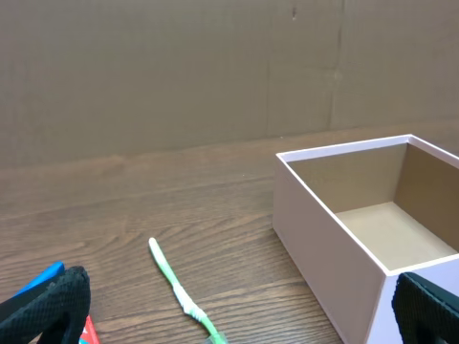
Estimate the distance between the fingertips and the green toothbrush at column 179, row 290. (Unit: m) -> 0.224
